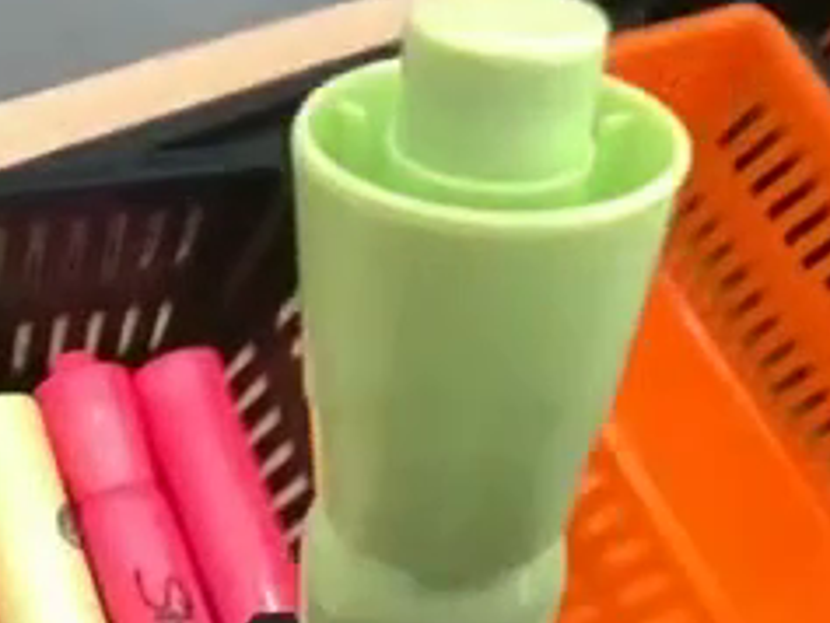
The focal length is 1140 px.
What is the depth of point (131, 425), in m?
0.203
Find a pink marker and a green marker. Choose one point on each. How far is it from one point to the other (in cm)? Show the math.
Pink marker: pixel (127, 530), depth ≈ 19.6 cm
Green marker: pixel (485, 162), depth ≈ 4.8 cm
Difference across the image ≈ 4.2 cm
Depth difference = 19.6 − 4.8 = 14.8 cm
Straight-line distance = √(difference across the image² + depth difference²) = √(4.2² + 14.8²) = 15.4 cm
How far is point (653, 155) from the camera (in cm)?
5.2
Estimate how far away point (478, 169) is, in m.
0.048
